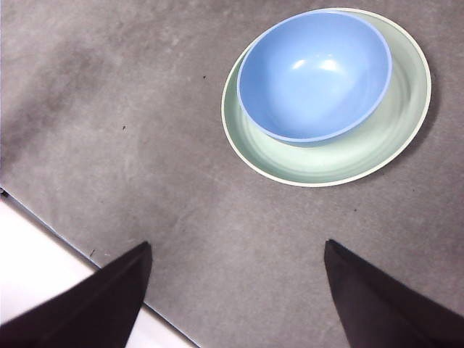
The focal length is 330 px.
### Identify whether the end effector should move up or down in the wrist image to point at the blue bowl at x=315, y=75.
The answer is up.

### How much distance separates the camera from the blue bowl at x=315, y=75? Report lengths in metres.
Approximately 0.364 m.

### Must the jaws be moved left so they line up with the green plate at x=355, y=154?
no

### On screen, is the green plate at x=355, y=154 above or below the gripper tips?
In the picture, the green plate at x=355, y=154 is above the gripper tips.

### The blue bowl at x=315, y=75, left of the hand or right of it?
I'd say right.

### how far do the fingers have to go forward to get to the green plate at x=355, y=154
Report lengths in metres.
0.199 m along the approach axis.

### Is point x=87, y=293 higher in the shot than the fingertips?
No.

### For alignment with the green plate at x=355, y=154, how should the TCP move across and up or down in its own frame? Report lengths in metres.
Move 0.114 m right and 0.026 m down.

